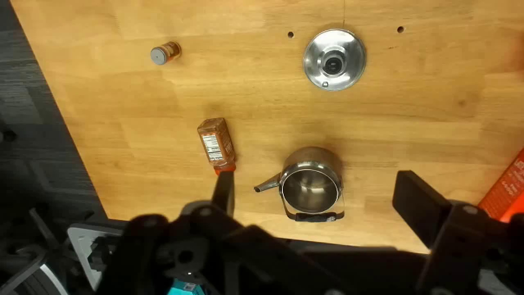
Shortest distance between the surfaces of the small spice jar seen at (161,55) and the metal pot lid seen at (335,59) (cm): 21
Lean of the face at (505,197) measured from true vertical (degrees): 4
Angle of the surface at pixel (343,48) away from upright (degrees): 77
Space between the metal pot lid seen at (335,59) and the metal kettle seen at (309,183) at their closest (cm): 11
